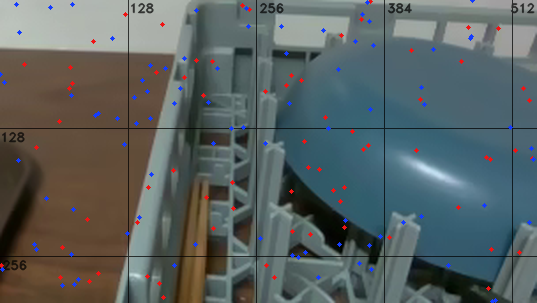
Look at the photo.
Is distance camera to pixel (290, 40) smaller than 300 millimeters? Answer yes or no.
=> No.
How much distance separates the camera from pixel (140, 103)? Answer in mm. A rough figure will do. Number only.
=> 505
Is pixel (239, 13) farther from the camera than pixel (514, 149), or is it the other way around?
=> pixel (239, 13)
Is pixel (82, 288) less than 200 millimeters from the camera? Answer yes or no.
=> No.
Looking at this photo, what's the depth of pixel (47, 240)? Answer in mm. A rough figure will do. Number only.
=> 346
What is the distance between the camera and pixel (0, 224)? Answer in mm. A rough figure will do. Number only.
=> 337
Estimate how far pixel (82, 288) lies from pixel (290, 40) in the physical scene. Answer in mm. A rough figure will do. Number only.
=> 272
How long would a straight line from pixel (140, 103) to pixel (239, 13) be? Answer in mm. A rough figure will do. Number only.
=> 121
